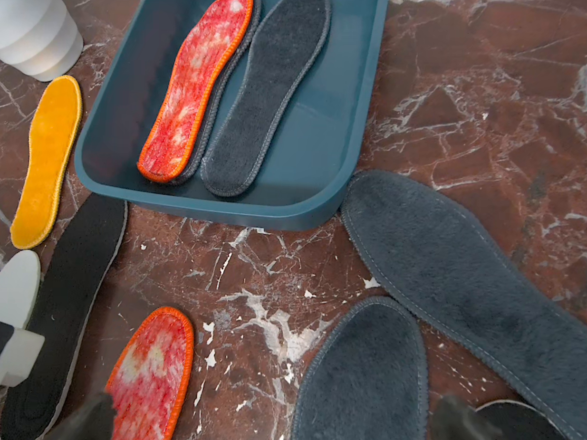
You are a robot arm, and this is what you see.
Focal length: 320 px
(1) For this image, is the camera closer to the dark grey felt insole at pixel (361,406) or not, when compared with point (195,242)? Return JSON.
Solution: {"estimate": true}
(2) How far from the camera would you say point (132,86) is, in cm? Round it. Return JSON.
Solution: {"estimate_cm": 32}
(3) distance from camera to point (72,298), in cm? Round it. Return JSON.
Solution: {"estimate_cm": 30}
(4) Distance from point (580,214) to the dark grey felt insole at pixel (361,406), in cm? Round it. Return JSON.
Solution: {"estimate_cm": 20}
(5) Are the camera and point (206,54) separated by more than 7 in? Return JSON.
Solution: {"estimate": true}
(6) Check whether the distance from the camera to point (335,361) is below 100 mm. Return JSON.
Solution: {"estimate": false}
